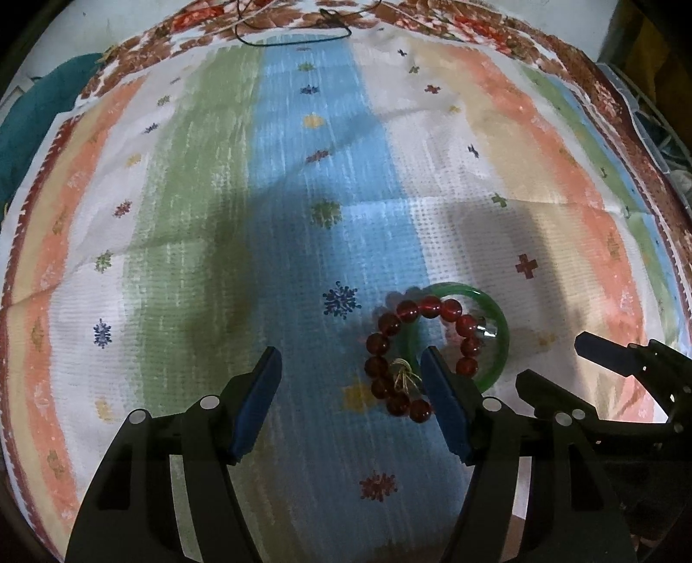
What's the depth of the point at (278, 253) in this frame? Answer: 0.166 m
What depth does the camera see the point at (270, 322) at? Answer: 0.153 m
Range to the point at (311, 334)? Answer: 0.153 m
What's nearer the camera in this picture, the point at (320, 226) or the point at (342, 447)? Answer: The point at (342, 447)
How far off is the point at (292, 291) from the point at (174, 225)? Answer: 0.110 m
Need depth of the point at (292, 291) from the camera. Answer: 0.160 m
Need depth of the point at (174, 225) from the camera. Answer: 0.166 m
